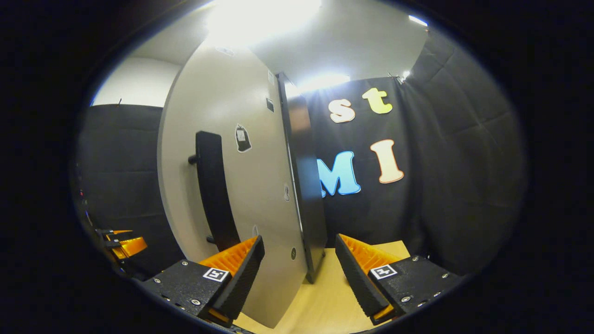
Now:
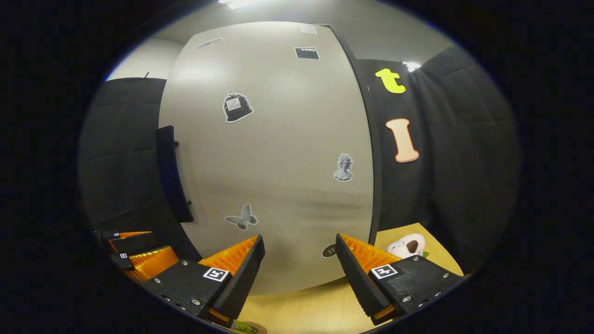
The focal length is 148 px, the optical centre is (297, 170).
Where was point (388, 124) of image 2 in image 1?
[372, 147]
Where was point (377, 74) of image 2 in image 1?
[363, 96]
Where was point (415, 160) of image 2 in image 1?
[399, 180]
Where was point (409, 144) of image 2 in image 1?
[393, 165]
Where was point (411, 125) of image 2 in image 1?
[395, 145]
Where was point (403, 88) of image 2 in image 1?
[389, 106]
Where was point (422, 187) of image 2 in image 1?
[408, 206]
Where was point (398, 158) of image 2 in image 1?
[382, 180]
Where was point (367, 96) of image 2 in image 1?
[292, 146]
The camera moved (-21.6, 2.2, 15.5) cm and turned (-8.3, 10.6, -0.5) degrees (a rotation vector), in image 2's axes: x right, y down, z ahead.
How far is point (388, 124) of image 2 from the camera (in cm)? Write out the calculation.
Match in image 1: (372, 147)
Lens distortion: too large to triangulate
Depth ≈ 68.1 cm
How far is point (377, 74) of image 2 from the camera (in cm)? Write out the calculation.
Match in image 1: (363, 96)
Lens distortion: too large to triangulate
Depth ≈ 69.9 cm
